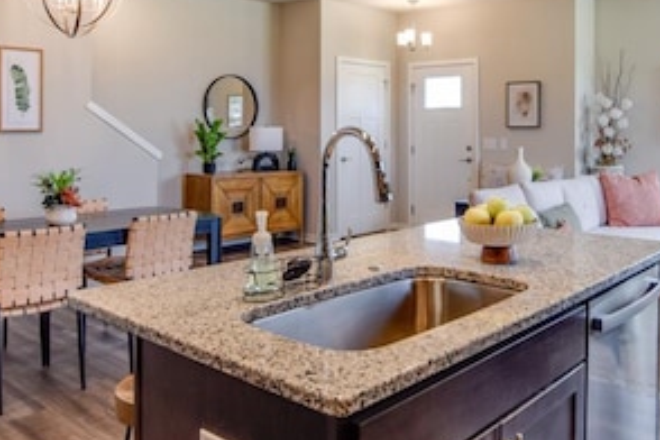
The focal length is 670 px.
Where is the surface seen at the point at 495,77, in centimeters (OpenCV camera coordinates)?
(185, -159, 713)

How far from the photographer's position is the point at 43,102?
15.7 feet

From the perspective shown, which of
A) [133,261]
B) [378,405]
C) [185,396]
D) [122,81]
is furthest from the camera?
[122,81]

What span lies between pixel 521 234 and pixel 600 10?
225 inches

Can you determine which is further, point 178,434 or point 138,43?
point 138,43

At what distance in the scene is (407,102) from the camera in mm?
8025

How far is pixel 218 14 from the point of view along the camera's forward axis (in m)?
7.08

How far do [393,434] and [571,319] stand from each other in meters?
0.74

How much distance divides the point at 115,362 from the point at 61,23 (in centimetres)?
206

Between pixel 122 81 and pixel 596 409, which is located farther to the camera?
pixel 122 81

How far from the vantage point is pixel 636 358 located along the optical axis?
2.14 meters

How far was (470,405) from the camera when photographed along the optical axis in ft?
4.68

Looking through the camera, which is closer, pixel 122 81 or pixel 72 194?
pixel 72 194

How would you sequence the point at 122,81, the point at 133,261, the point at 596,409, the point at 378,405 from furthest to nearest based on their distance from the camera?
the point at 122,81, the point at 133,261, the point at 596,409, the point at 378,405

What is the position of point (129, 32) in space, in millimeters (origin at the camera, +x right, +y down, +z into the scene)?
(-1907, -1822, 6445)

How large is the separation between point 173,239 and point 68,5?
5.10 ft

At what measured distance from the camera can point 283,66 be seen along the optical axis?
7.59m

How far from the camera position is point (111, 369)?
152 inches

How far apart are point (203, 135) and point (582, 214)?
3754mm

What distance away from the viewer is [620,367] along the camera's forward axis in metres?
2.04

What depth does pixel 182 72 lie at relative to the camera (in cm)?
692

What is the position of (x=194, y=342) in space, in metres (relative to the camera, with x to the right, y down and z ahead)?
(-0.26, 0.23, 1.38)

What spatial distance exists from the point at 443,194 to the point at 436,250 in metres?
5.58
